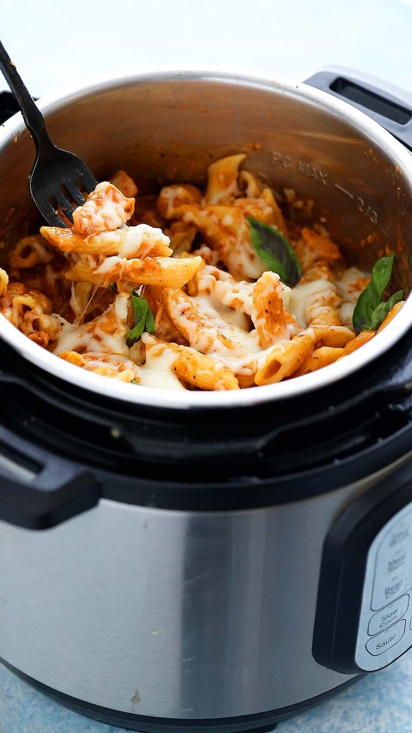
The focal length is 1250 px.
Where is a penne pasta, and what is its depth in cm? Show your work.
Position in the image: (136, 271)
Opposite edges: (66, 272), (198, 266)
Span in the image = √((198 − 66)² + (272 − 266)²) = 132 px
Real span ≈ 5.3 cm
Distance = focal length × real span / span in the image = 1250 × 5.3 / 132 = 50.2 cm
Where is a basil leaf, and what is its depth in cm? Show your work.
Position in the image: (372, 294)
Opposite edges: (355, 332), (390, 252)
Span in the image = √((390 − 355)² + (332 − 252)²) = 87 px
Real span ≈ 3.8 cm
Distance = focal length × real span / span in the image = 1250 × 3.8 / 87 = 54.6 cm
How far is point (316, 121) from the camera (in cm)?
55.0
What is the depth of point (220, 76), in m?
0.555
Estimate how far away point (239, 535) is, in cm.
42.6
